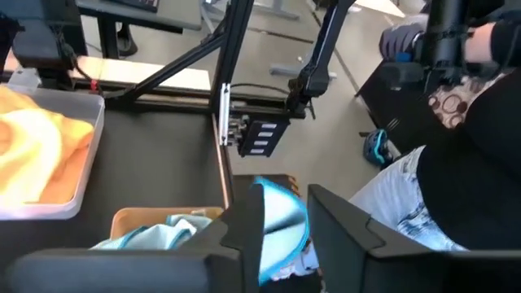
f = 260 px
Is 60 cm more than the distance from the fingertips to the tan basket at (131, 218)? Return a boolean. True
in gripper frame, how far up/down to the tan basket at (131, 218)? 20.7 cm down
